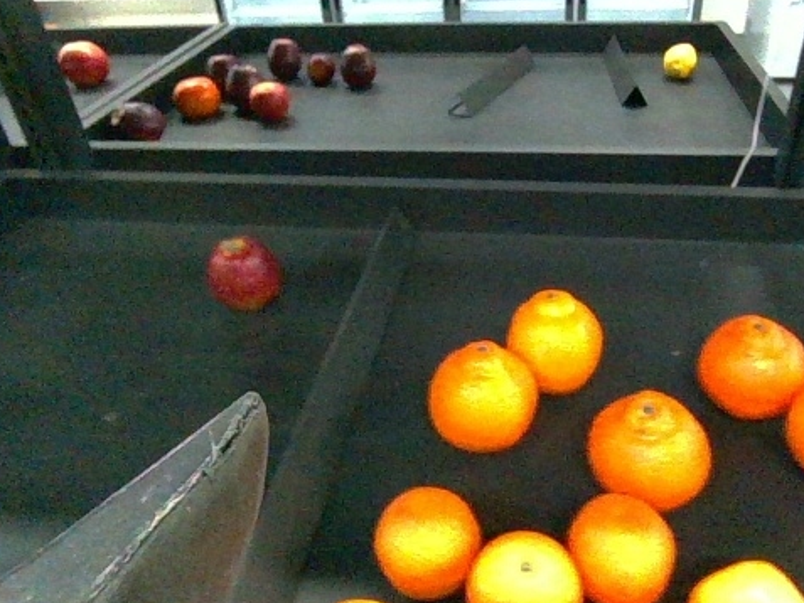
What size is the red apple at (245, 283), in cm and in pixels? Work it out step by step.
Physical span ≈ 8.7 cm
Opposite edges: (245, 236), (245, 310)
Span in the image = 310 - 236 = 74 px
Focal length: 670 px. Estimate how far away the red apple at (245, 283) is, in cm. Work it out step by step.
Distance = focal length * physical span / span in the image = 670 * 8.7 / 74 = 78.8 cm
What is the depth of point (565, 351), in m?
0.615
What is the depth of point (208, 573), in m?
0.081
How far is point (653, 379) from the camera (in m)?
0.671
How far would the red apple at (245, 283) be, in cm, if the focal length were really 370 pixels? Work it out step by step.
Distance = focal length * physical span / span in the image = 370 * 8.7 / 74 = 43.5 cm
